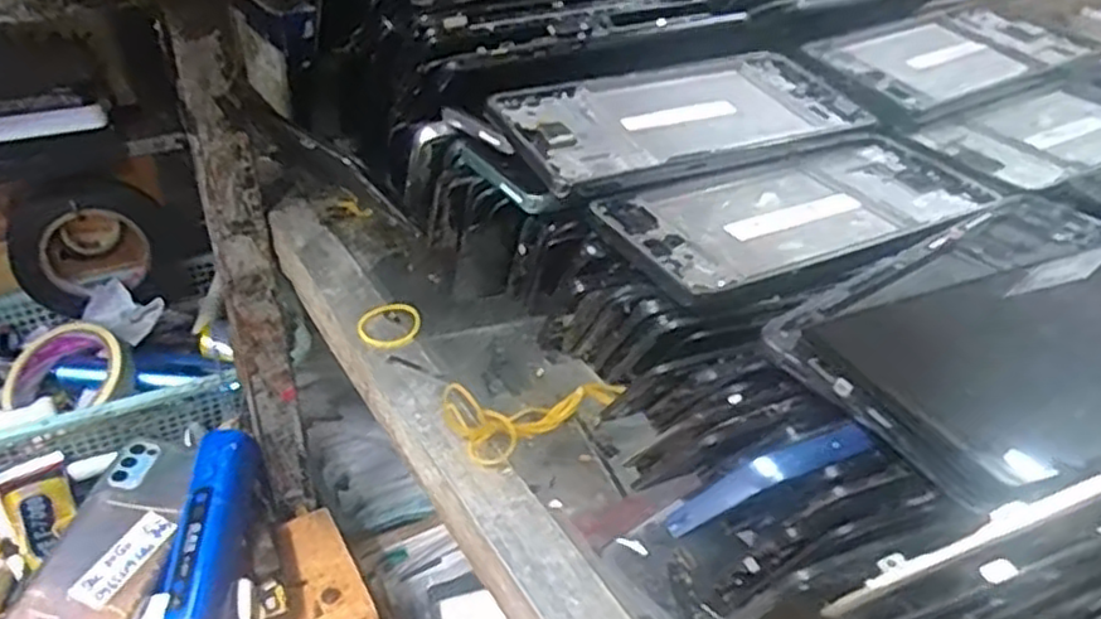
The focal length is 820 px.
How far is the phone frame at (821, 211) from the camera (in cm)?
32.3
